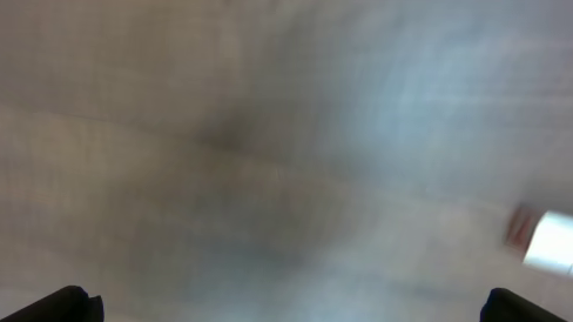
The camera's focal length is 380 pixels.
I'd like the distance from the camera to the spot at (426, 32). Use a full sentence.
Relative to the camera, the spot at (426, 32) sits at a depth of 10.9 inches.
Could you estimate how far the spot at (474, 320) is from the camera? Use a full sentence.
The z-distance from the camera to the spot at (474, 320) is 11.7 inches.
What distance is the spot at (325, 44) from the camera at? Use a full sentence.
From the viewpoint of this photo, the spot at (325, 44) is 11.1 inches away.
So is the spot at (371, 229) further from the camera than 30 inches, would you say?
No
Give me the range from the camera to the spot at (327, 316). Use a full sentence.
From the look of it, the spot at (327, 316) is 12.1 inches from the camera.
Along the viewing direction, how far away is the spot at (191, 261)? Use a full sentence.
The z-distance from the camera to the spot at (191, 261) is 12.3 inches.
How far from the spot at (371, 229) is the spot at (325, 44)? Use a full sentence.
The Euclidean distance from the spot at (325, 44) to the spot at (371, 229) measures 5.7 inches.
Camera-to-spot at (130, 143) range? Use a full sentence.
The spot at (130, 143) sits 12.0 inches from the camera.
